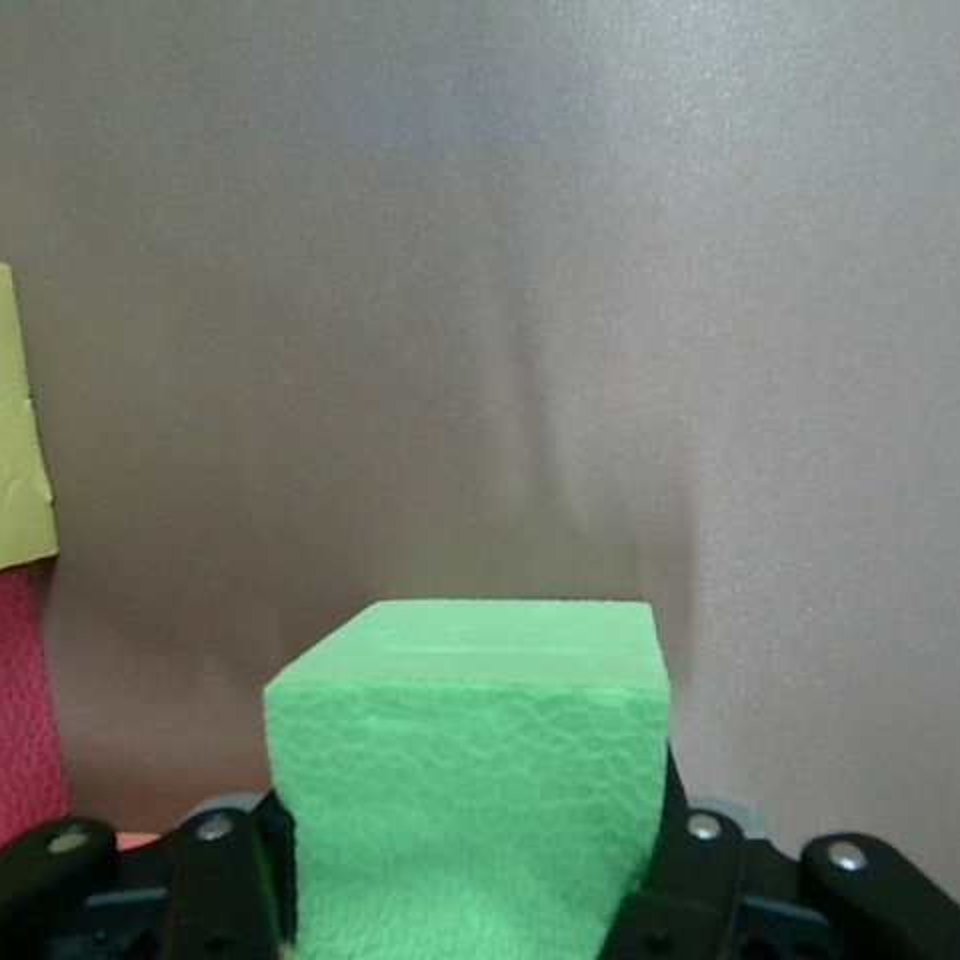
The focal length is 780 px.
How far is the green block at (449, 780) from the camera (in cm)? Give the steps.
Actual size ≈ 5.6 cm
Opposite edges: (275, 780), (663, 780)
Size in the image = 663 - 275 = 388 px
Depth = focal length · actual size / size in the image = 780 · 5.6 / 388 = 11.3 cm
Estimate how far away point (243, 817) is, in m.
0.113
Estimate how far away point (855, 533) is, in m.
0.168
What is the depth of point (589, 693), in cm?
10.6
